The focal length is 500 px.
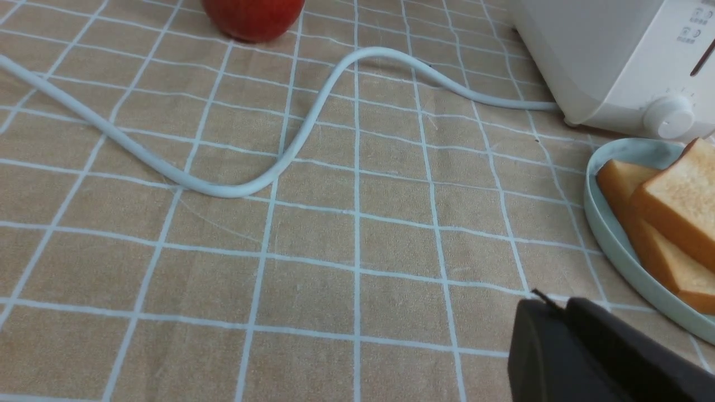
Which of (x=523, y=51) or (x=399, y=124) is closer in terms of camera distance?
(x=399, y=124)

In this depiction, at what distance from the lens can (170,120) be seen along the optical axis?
28.5 cm

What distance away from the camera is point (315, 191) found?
11.10 inches

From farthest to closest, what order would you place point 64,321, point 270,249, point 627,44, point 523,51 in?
point 523,51 → point 627,44 → point 270,249 → point 64,321

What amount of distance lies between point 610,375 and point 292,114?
0.266m

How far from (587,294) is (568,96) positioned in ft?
0.608

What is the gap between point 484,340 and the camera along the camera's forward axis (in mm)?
248

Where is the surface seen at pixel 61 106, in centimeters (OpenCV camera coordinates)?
(-15.8, -5.3, 26.7)

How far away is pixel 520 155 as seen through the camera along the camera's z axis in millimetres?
373

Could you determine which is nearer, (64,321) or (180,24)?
(64,321)

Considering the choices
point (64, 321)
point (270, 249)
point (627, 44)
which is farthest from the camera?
point (627, 44)

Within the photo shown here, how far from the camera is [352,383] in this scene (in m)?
0.210

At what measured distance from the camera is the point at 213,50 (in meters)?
0.350

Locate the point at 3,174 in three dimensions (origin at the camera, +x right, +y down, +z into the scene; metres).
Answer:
(-0.159, -0.015, 0.225)

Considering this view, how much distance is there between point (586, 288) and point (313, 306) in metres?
0.163

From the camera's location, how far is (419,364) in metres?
0.227

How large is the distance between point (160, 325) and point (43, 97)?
0.501ft

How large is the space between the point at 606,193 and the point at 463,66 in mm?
179

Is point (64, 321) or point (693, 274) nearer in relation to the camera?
point (64, 321)

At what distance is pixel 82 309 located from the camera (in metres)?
0.196

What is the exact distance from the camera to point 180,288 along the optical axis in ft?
0.705

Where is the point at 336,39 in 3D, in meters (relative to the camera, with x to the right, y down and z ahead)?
(-0.020, -0.136, 0.410)

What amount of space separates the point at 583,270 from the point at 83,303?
10.32 inches
